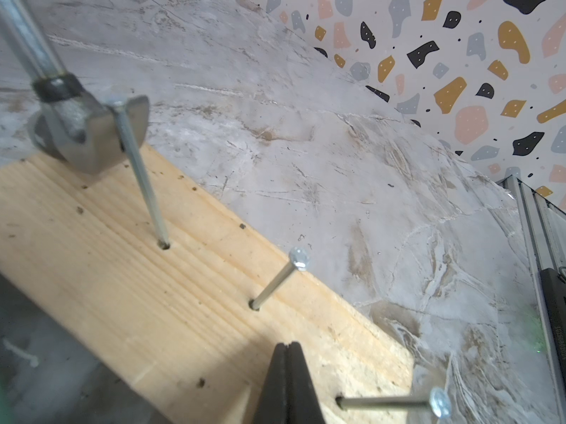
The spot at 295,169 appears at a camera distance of 9.0 inches.
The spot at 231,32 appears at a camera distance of 13.5 inches.
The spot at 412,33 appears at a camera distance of 15.7 inches.
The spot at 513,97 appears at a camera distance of 14.6 inches.
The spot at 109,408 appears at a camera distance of 3.9 inches.
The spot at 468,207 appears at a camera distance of 12.1 inches.
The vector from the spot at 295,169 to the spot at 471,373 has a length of 8.1 inches.
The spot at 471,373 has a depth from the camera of 6.8 inches.
